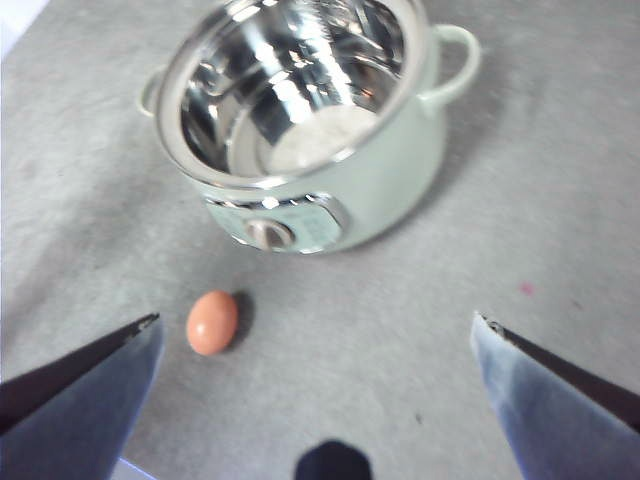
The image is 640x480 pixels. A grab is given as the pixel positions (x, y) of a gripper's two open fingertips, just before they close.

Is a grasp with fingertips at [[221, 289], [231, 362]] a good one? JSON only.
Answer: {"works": true}

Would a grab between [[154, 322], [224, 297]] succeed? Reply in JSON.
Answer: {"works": false, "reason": "finger_hits_object"}

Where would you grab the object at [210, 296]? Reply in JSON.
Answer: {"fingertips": [[180, 345], [259, 306]]}

